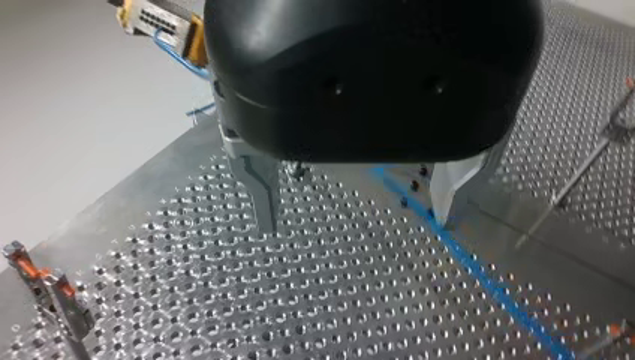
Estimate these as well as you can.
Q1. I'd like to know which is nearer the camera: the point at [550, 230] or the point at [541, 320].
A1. the point at [541, 320]

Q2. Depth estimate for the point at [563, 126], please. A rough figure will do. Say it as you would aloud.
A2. sixty-seven centimetres

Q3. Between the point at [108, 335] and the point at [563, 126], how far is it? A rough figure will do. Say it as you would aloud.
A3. sixty-four centimetres

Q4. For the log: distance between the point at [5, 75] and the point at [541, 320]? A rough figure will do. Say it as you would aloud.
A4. one hundred eighty-two centimetres

